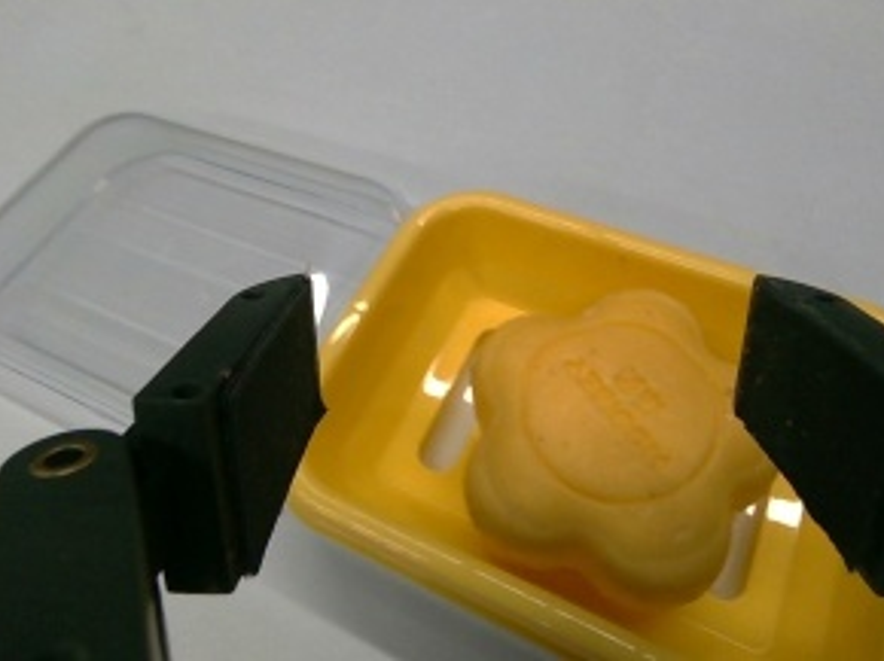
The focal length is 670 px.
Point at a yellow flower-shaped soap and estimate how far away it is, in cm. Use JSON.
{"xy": [598, 440], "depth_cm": 12.3}
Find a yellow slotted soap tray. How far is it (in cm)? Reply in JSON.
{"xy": [467, 236], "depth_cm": 17.6}
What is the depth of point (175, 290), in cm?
21.1
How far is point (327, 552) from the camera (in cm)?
16.2
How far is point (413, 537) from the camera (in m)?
0.13
